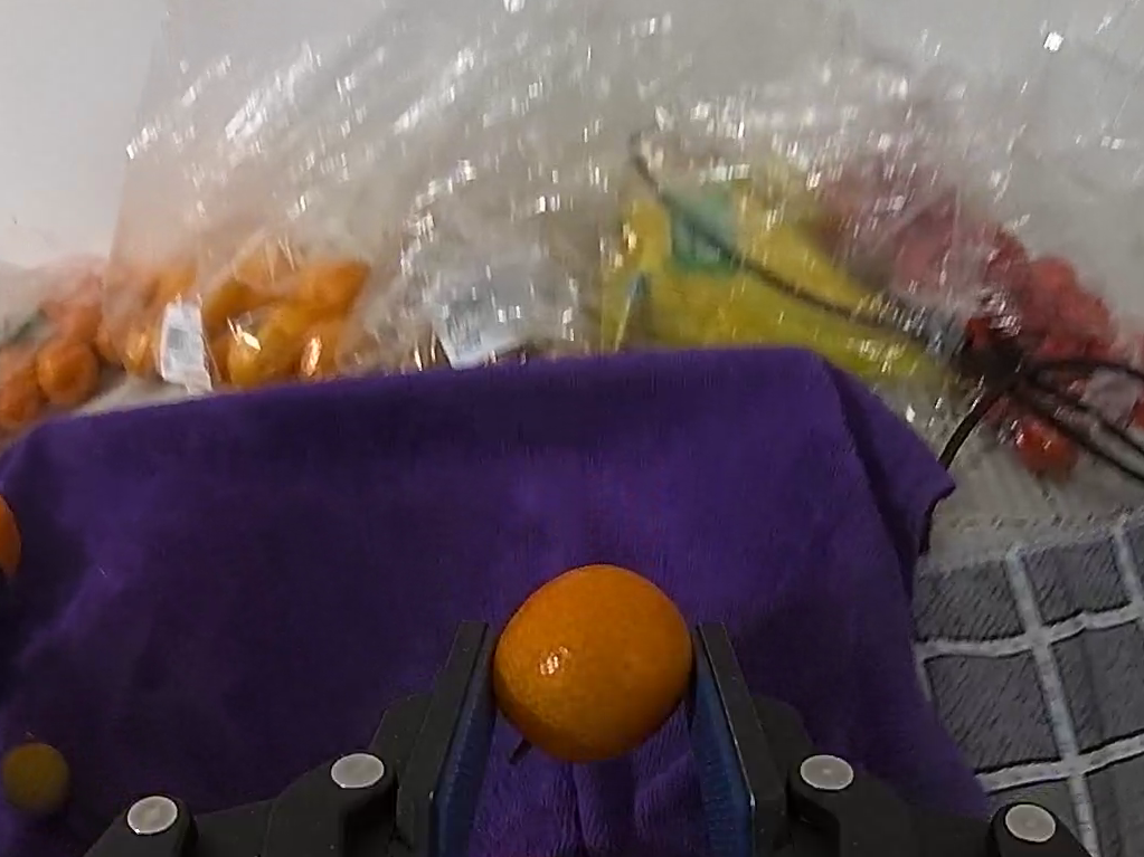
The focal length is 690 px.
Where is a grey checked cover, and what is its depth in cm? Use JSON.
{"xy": [1116, 714], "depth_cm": 13.8}
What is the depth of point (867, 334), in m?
0.22
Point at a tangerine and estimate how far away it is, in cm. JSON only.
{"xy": [593, 660], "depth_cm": 10.2}
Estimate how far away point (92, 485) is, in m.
0.24
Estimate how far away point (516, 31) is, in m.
0.23
